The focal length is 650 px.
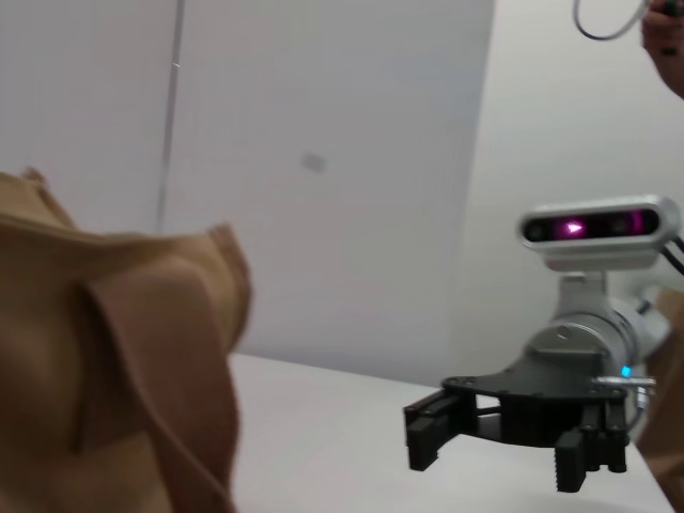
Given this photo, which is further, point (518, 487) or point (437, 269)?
point (437, 269)

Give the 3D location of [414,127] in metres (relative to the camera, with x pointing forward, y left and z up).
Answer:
(0.813, -0.099, 0.164)

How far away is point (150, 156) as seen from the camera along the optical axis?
0.824 metres

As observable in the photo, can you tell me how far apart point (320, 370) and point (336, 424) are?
0.192 meters

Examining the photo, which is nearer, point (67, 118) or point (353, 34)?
point (67, 118)

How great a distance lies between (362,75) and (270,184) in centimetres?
18.0

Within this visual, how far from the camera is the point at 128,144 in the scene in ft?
2.526

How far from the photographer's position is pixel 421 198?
822 mm

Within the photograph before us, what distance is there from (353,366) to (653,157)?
1331mm

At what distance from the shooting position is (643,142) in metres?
1.790

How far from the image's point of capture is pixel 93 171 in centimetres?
70.7

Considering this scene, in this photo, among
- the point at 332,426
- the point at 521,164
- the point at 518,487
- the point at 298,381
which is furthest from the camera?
the point at 521,164

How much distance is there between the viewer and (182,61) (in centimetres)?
84.2

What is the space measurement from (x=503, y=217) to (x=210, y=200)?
118.8 cm

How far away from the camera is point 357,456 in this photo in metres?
0.559

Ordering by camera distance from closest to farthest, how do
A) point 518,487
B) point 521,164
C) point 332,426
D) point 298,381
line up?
point 518,487
point 332,426
point 298,381
point 521,164

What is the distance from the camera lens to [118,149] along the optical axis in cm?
75.0

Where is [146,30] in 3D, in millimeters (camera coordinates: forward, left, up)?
(773, 221, 270)

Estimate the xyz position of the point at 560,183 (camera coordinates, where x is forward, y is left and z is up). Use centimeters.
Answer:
(182.7, -62.9, 21.2)

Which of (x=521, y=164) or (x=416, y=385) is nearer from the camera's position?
(x=416, y=385)

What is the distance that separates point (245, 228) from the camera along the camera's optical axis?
0.858 m

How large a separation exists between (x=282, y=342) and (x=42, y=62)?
440 mm

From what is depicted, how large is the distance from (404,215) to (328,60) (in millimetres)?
216
